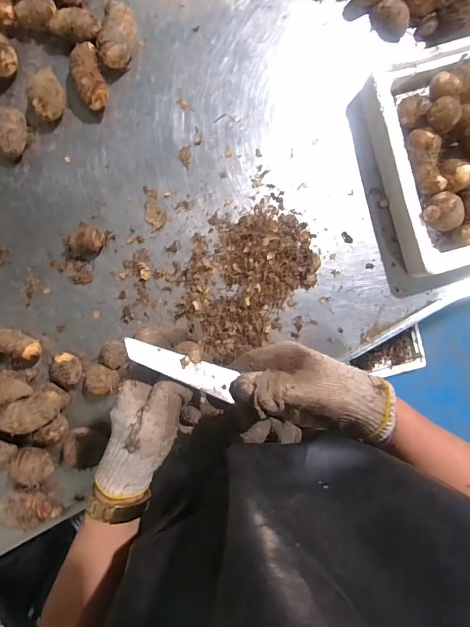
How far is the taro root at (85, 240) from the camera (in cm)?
51.3
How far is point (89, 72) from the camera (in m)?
0.48
